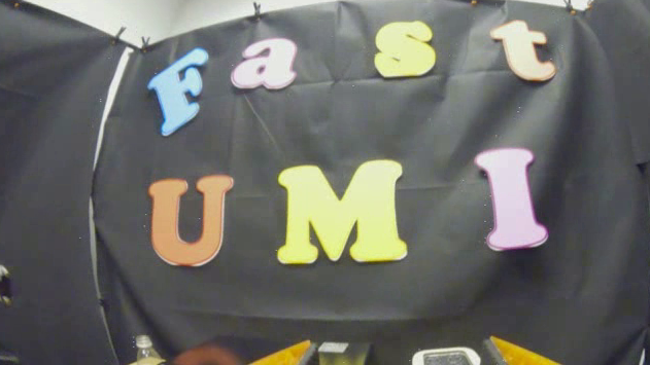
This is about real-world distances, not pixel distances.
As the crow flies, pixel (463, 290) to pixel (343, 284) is 12.0 inches.
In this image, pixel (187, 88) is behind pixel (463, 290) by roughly 13.7 inches.
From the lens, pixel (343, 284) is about 31.6 inches away.
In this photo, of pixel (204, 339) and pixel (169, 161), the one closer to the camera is pixel (204, 339).
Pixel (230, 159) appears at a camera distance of 38.3 inches.
